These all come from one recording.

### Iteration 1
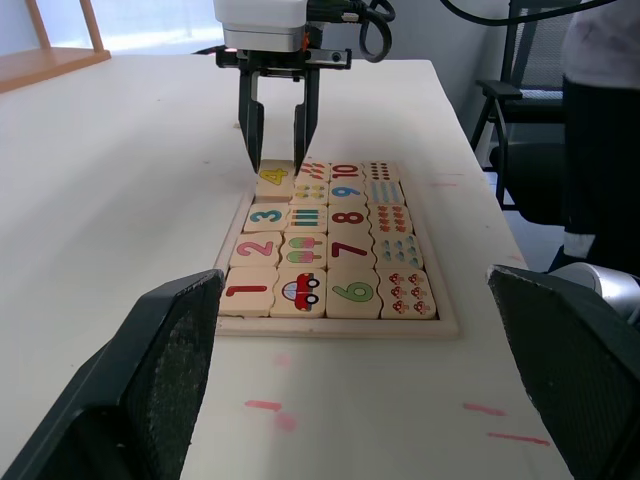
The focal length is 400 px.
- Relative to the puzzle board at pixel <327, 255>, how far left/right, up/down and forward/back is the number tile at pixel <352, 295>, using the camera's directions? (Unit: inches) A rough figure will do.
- right 0 in / down 1 in / back 1 in

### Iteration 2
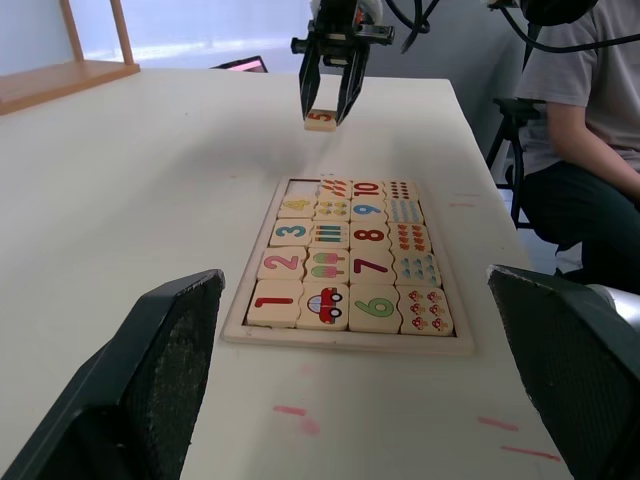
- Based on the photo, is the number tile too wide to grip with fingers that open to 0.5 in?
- yep
